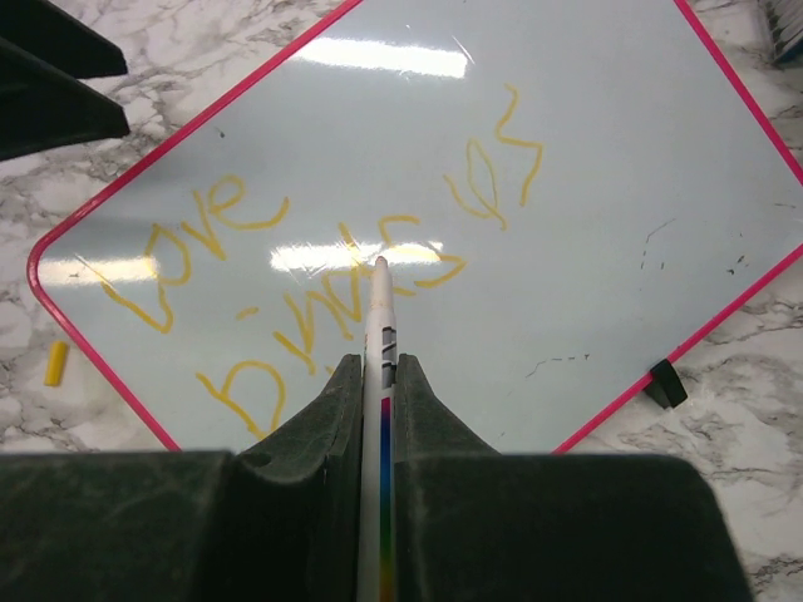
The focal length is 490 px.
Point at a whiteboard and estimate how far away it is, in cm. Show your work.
Position in the image: (567, 184)
Endpoints: (285, 52), (581, 433)
Apparent size = sqrt((581 - 285)^2 + (433 - 52)^2) = 482 px
Real size: about 29.6 cm
Depth = focal length * real size / apparent size = 490 * 29.6 / 482 = 30.1 cm
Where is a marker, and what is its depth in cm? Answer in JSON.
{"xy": [374, 558], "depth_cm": 9.4}
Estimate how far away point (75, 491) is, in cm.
3.3
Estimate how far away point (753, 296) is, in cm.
34.0
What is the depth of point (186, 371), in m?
0.291
